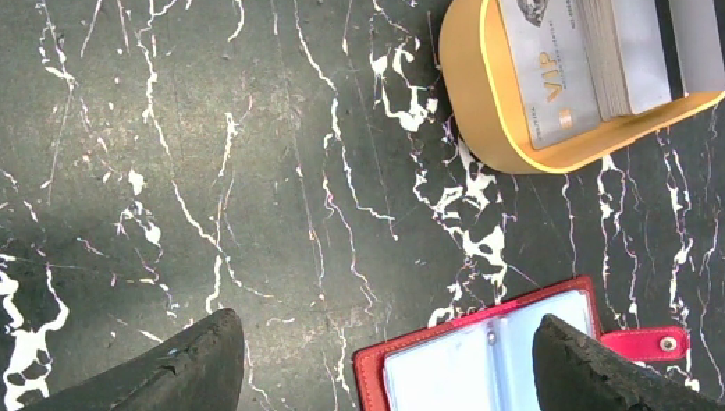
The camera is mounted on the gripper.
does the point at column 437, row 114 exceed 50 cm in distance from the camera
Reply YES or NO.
NO
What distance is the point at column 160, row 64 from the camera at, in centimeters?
Somewhere near 25.4 cm.
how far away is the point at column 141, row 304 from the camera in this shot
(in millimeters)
Depth: 249 mm.
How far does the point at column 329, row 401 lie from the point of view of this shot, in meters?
Roughly 0.285 m.
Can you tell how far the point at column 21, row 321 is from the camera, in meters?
Approximately 0.231 m.
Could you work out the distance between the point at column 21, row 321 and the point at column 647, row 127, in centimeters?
I get 31.6 cm.
